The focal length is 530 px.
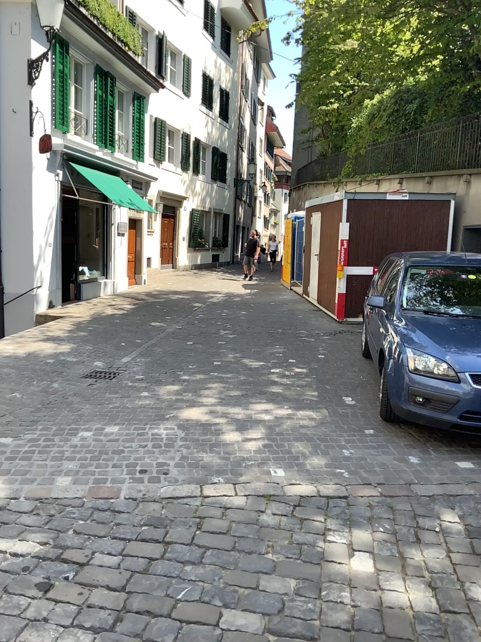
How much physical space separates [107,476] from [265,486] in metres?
1.03

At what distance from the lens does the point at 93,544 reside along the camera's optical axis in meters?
2.72

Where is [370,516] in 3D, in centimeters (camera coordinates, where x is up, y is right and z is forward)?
(-116, 76, 312)

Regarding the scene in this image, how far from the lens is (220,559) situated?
2.63m

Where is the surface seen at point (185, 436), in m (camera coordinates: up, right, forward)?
(-0.92, -0.44, 4.19)

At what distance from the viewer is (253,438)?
4.20 meters

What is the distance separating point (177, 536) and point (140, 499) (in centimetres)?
49

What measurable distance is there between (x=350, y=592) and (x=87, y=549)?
1.30m

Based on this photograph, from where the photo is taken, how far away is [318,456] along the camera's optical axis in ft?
12.9

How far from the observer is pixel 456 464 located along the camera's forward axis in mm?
3869

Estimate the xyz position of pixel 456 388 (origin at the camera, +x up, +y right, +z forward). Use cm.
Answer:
(-51, 157, 391)

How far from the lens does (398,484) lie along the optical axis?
3.56m

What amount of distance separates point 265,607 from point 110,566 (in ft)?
2.52

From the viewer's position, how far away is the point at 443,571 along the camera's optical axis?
2604mm

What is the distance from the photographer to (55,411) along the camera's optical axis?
15.1 ft

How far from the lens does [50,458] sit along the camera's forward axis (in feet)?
12.1
